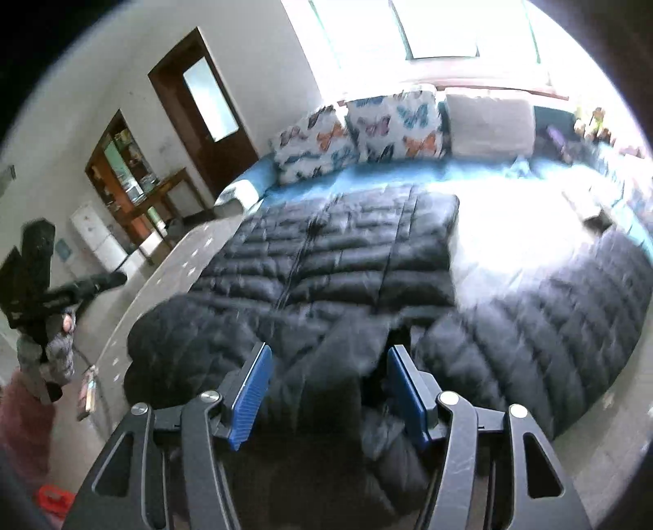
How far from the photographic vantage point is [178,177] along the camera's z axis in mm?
2391

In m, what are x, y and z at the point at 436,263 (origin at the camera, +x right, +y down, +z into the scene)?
(0.126, -0.021, 0.271)

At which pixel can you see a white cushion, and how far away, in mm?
(490, 122), 1110 mm

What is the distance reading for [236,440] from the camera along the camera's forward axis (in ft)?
0.20

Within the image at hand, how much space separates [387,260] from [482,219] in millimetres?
223

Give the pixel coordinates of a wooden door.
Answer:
(200,110)

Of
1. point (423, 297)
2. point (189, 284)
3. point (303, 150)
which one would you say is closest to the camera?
point (423, 297)

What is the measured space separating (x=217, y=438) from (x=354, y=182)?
5.161ft

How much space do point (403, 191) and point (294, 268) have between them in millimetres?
257

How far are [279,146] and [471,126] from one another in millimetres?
1475

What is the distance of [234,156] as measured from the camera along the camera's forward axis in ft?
7.57

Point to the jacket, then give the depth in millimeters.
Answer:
(327, 261), 349 millimeters

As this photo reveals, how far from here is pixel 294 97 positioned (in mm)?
1703

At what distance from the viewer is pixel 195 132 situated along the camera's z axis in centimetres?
210.2

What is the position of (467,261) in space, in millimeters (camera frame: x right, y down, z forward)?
(199, -29, 317)

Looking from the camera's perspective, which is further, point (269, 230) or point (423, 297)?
point (269, 230)

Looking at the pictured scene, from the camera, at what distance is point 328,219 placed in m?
0.44

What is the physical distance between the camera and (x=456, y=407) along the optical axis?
6.4 centimetres

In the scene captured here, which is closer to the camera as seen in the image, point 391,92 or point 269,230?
point 269,230

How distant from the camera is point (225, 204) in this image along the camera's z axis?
1.55 m
